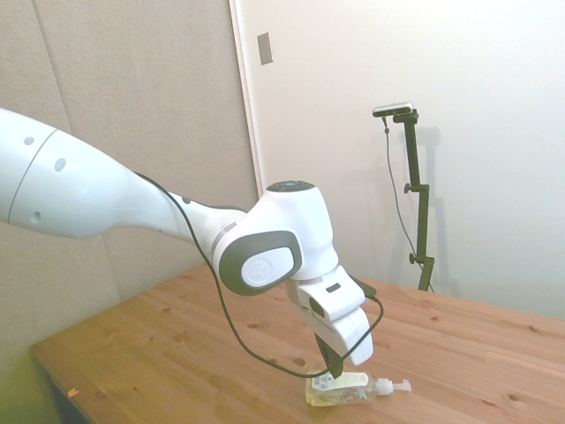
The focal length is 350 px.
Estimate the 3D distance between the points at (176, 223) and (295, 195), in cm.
18.1
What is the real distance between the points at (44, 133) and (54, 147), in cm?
2.2
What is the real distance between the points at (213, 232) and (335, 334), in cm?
22.4
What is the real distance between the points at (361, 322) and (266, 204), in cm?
20.2
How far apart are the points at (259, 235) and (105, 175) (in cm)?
18.4
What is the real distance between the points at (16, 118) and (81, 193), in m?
0.10
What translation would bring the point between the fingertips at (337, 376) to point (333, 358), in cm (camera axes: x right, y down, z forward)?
-1.3, -4.7, -3.6
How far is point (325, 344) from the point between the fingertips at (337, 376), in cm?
8.1
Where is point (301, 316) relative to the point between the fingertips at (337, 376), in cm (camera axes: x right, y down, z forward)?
-6.2, -10.2, -0.1
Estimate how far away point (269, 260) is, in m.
0.44
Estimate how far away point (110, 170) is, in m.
0.37
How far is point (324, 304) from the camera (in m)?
0.46
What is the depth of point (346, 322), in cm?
46.3
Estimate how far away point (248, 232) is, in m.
0.44
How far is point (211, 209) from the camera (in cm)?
53.6
